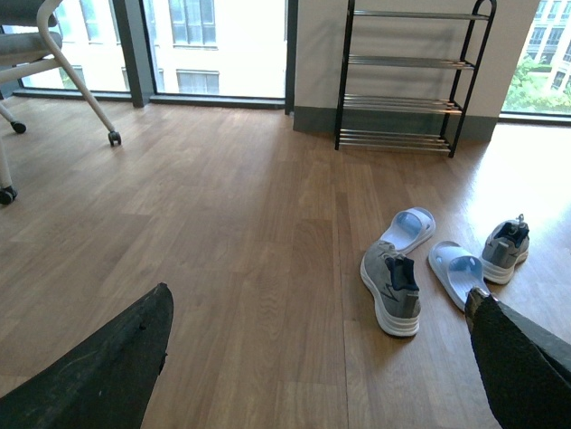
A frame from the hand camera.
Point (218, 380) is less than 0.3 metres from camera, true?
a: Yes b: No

b: No

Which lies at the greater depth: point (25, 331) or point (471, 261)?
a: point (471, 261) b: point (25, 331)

a: point (471, 261)

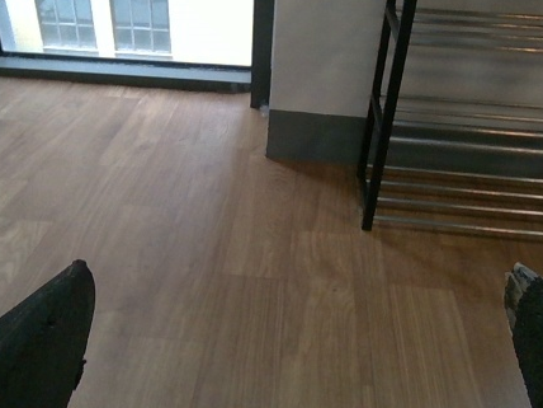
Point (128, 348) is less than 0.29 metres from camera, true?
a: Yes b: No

b: No

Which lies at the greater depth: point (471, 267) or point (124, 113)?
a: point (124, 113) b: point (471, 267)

a: point (124, 113)

